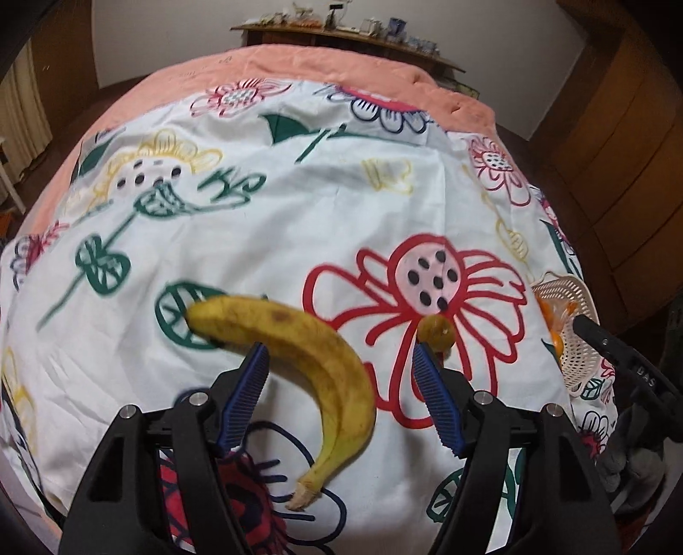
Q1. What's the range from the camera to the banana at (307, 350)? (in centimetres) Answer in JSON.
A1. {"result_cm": 13}

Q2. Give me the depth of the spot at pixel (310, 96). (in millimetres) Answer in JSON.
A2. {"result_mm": 362}

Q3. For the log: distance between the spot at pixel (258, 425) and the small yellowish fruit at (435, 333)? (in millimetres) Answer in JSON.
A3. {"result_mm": 126}

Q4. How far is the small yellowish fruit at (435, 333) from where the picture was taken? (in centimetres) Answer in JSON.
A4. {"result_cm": 17}

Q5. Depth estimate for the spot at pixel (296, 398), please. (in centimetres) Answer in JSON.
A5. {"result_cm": 14}

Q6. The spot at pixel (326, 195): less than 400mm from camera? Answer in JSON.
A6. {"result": true}

